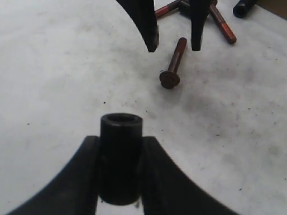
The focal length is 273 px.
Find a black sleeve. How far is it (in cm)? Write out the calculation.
Location: (121, 167)
Edge pixels: (119, 205), (121, 113)
Size in the image = sqrt((121 - 119)^2 + (205 - 113)^2) = 92 px
Physical size ≈ 3.7 cm
Depth = focal length * physical size / size in the image = 273 * 3.7 / 92 = 11.0 cm
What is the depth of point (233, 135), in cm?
24.6
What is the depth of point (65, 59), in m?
0.316
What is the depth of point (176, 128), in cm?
25.4
